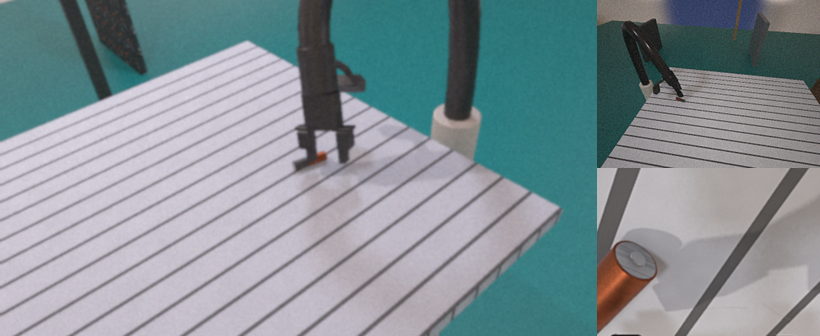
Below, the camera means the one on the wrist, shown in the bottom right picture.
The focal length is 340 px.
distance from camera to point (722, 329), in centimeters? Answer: 18 centimeters
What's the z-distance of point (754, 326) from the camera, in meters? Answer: 0.19 meters
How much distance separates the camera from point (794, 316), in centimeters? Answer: 18 centimeters
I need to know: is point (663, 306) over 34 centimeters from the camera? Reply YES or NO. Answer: NO
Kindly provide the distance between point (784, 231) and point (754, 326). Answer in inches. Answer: 3 inches
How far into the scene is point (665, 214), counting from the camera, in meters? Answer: 0.12 meters
